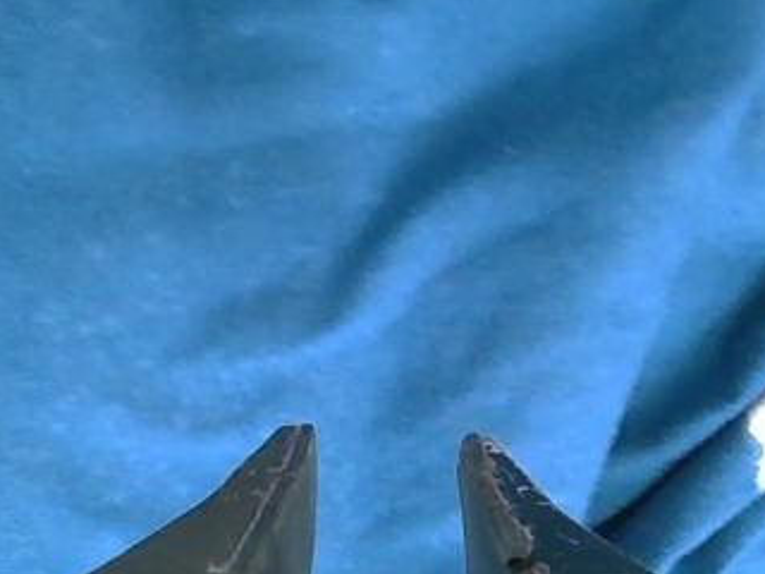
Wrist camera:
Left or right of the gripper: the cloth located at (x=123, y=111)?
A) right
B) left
B
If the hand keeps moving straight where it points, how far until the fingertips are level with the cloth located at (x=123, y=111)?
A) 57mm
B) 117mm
A
